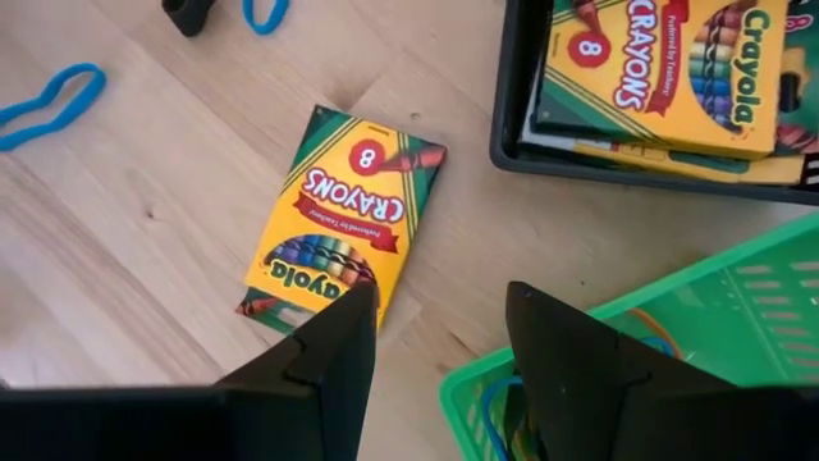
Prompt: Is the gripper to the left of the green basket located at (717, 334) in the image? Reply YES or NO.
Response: YES

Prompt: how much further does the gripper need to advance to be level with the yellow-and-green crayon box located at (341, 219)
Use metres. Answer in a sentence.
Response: Only counting the approach direction, the yellow-and-green crayon box located at (341, 219) is forward of the fingertip plane by 0.093 m.

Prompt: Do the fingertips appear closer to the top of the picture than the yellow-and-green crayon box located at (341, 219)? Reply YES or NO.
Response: NO.

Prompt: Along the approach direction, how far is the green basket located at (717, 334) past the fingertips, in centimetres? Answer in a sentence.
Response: Along where the gripper points, the separation between its tips and the green basket located at (717, 334) is 6.4 cm.

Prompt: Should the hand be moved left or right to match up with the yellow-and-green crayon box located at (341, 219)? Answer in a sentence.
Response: The yellow-and-green crayon box located at (341, 219) is positioned to the gripper's left.

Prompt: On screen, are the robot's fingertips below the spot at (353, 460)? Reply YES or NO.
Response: NO.

